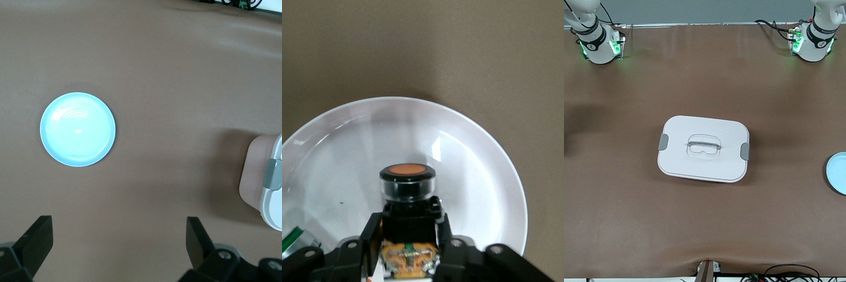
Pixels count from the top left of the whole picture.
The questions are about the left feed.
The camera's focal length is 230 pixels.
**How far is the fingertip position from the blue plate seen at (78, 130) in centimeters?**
roughly 44.3 cm

